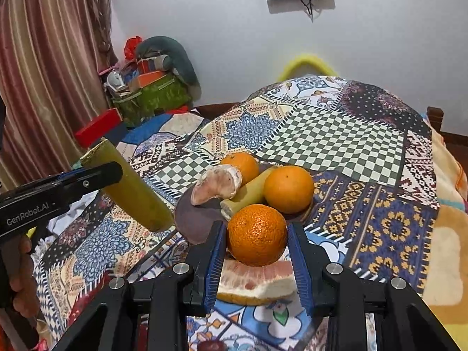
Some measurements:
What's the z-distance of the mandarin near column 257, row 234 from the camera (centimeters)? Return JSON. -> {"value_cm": 11}
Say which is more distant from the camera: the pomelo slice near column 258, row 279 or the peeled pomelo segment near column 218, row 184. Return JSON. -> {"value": "peeled pomelo segment"}
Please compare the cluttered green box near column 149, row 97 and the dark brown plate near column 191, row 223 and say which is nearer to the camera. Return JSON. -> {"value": "dark brown plate"}
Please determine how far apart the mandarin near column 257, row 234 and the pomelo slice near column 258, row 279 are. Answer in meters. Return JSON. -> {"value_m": 0.11}
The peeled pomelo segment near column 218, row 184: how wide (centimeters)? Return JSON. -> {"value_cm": 4}
